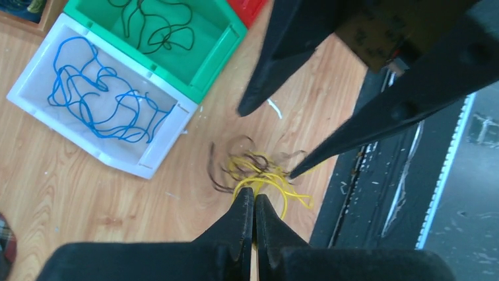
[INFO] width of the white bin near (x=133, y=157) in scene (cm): 12
